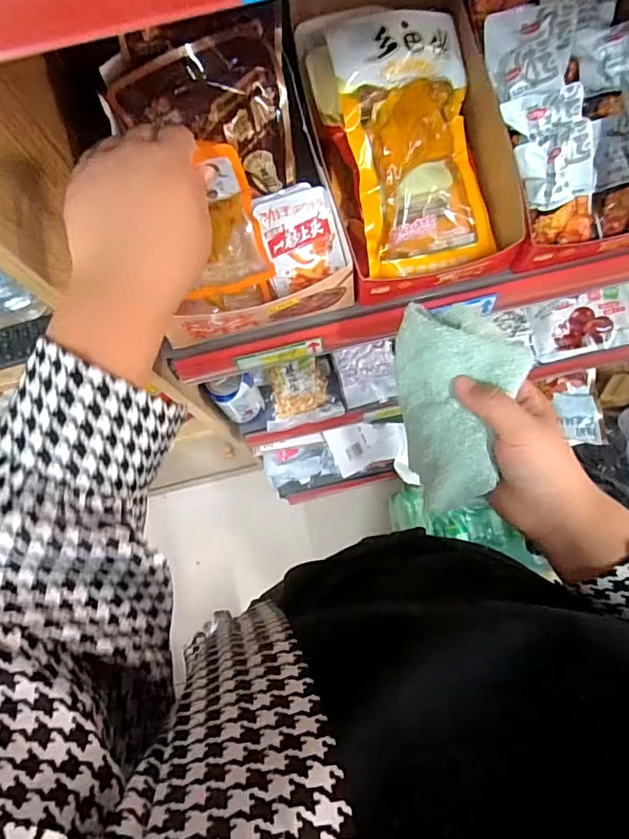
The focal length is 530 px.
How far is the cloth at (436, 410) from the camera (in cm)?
38.4
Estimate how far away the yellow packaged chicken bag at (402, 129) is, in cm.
48.4
